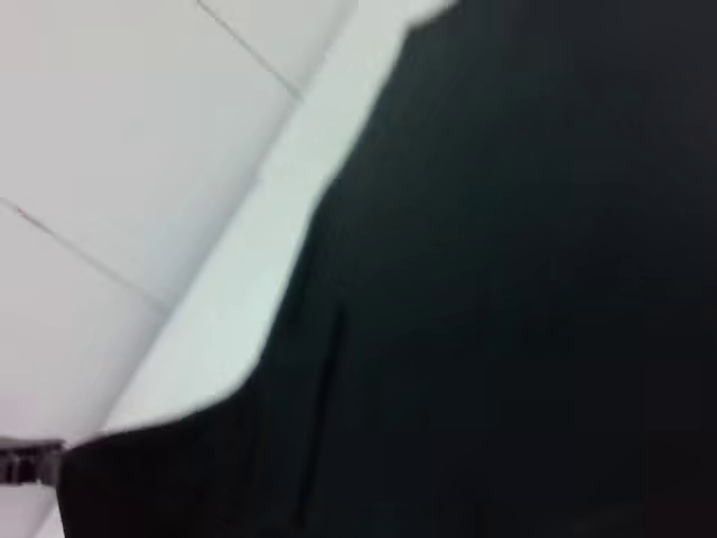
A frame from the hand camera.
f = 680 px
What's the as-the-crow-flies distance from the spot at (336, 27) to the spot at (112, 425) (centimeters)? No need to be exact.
about 64 cm
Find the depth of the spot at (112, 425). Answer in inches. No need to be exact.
about 30 in
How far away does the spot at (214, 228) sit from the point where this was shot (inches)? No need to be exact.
about 36 in
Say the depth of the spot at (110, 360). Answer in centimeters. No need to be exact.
about 90 cm
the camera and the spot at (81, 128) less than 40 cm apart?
no
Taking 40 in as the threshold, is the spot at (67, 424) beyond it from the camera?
no
